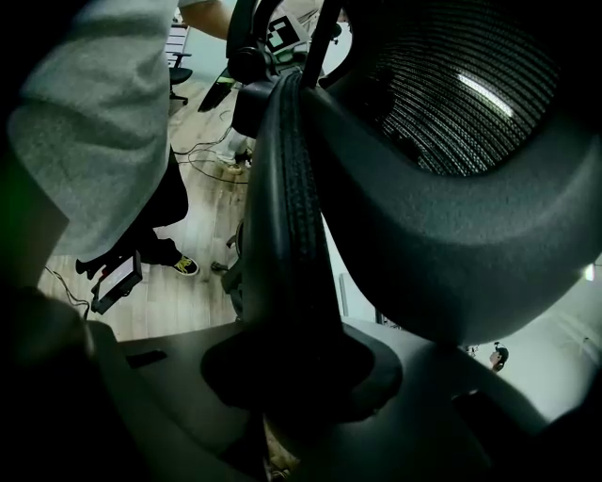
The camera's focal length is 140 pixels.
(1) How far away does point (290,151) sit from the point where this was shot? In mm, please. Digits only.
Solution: 69
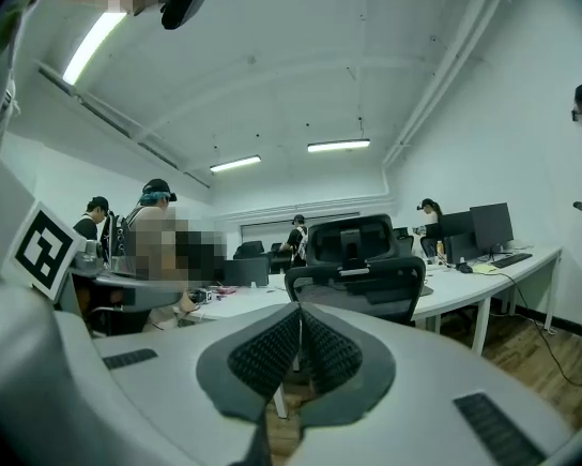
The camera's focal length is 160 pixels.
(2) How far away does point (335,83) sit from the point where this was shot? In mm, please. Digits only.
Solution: 1881
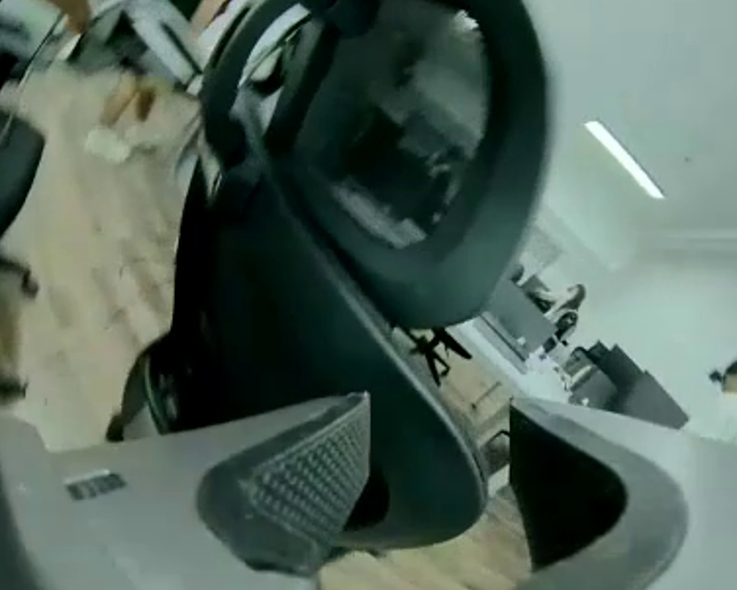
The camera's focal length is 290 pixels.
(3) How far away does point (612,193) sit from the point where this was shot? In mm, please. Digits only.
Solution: 3294
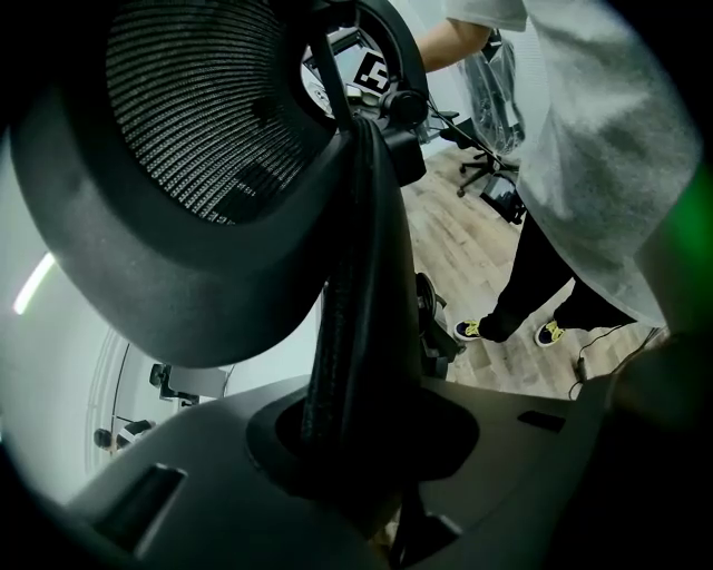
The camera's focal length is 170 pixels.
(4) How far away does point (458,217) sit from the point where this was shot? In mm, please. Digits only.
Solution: 1162
